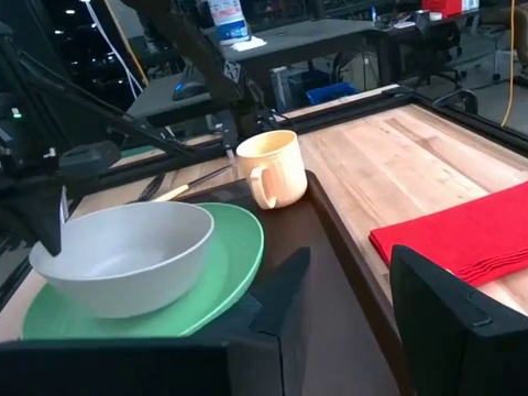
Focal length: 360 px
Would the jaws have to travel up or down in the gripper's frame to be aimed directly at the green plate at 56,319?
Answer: Move the gripper down.
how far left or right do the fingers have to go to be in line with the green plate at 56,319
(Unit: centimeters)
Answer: 28 cm left, roughly.
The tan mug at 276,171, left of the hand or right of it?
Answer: It's left for the tan mug at 276,171.
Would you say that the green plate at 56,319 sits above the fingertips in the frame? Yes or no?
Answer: No.
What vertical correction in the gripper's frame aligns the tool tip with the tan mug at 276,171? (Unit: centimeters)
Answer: Go 8 cm down.
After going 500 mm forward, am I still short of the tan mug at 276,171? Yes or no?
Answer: No
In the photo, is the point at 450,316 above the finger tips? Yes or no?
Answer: No.
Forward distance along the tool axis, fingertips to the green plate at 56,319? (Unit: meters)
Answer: Still 0.20 m.
